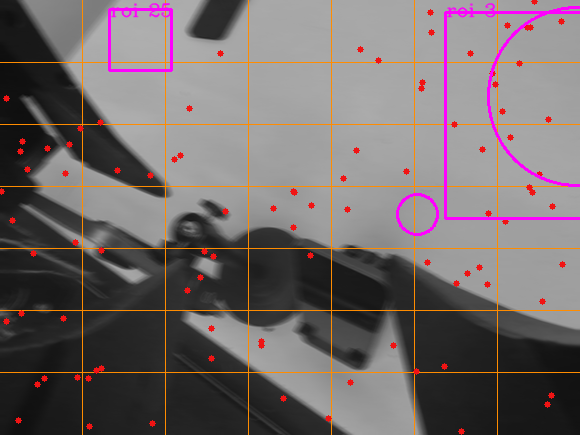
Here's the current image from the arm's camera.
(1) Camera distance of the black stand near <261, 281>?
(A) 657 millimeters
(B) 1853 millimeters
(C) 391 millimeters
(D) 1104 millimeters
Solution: C
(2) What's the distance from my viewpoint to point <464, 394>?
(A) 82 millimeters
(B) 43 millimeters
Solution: A
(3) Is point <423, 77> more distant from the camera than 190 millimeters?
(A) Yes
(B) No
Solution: A
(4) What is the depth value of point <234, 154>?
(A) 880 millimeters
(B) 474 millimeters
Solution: B
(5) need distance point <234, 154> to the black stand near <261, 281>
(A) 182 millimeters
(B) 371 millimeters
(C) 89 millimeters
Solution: A
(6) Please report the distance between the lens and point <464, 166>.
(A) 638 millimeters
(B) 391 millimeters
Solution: B
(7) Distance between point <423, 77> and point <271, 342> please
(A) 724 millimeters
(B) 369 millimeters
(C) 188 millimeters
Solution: B
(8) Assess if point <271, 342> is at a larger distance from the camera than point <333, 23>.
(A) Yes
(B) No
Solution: B
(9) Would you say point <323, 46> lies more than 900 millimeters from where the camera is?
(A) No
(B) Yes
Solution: A
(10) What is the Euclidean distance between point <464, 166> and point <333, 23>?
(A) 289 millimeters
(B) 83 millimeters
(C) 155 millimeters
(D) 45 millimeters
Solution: A
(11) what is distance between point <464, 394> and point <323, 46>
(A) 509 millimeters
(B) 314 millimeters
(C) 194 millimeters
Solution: A
